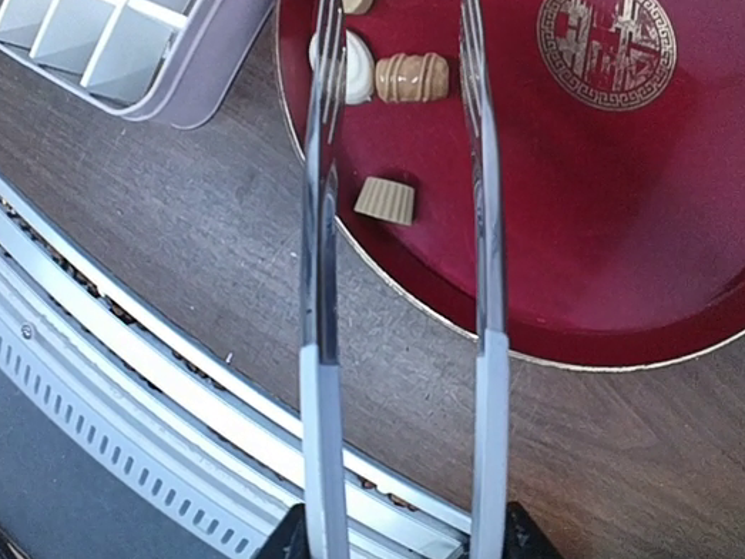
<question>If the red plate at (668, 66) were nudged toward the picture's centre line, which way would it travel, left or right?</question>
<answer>Left.</answer>
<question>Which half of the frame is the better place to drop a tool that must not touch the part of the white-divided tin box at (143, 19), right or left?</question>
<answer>Right.</answer>
